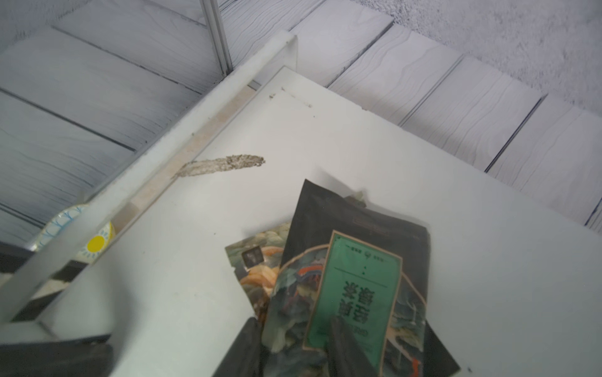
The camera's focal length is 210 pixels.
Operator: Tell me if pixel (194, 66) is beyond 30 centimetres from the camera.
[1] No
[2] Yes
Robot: [2]
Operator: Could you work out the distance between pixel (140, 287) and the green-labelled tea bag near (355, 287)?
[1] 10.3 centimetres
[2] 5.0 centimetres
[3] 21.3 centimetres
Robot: [1]
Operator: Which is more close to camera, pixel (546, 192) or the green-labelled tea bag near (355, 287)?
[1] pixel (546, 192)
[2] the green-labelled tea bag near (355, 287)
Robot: [2]
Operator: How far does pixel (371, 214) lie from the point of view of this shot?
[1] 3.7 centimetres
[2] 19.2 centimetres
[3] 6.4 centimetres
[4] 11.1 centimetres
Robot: [4]
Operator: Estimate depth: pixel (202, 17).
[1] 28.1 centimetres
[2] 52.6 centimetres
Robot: [2]
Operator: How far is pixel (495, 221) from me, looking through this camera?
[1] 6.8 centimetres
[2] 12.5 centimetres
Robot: [2]
